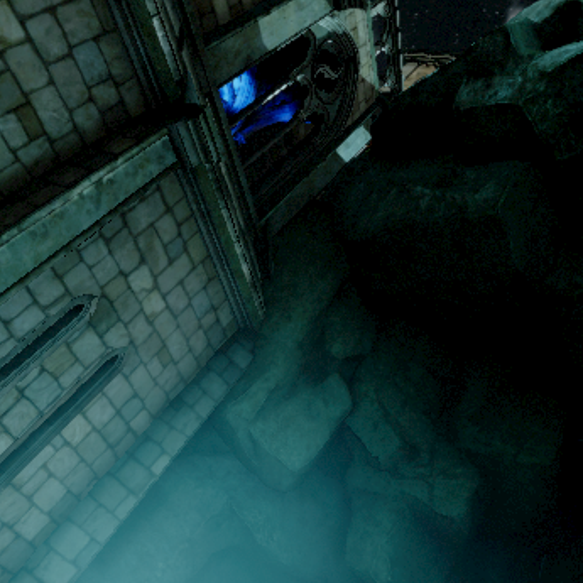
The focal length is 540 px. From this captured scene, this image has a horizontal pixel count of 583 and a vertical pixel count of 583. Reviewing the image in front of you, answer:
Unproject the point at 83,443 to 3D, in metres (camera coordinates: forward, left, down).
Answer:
(7.35, 2.56, 1.89)

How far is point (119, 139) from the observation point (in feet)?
20.1

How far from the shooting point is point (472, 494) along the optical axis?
889 cm

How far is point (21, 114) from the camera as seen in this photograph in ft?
18.1

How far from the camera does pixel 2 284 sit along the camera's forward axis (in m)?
5.29

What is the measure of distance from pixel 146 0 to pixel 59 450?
210 inches

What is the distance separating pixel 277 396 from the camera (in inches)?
355

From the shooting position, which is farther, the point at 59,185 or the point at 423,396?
the point at 423,396

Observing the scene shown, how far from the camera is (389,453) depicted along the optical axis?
9.17 m

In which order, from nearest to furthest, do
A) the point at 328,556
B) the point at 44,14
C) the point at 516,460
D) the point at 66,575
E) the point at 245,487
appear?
the point at 44,14, the point at 66,575, the point at 516,460, the point at 245,487, the point at 328,556

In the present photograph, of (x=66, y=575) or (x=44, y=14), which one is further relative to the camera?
(x=66, y=575)

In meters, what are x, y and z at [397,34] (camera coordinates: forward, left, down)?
(12.67, -2.65, -6.32)

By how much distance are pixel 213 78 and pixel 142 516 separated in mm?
6701

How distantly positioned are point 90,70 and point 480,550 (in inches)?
441

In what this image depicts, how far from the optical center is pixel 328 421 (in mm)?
9107

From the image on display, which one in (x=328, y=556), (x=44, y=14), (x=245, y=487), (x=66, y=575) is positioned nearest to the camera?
(x=44, y=14)

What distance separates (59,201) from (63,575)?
4.72 meters

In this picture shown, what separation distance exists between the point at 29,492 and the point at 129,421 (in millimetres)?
1404

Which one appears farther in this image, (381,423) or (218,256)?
(381,423)

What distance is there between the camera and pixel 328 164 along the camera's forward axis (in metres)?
11.4

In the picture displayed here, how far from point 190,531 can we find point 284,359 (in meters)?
3.02

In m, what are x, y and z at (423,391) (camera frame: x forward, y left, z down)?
(9.66, -2.42, 1.78)

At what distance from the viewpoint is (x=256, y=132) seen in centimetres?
1365
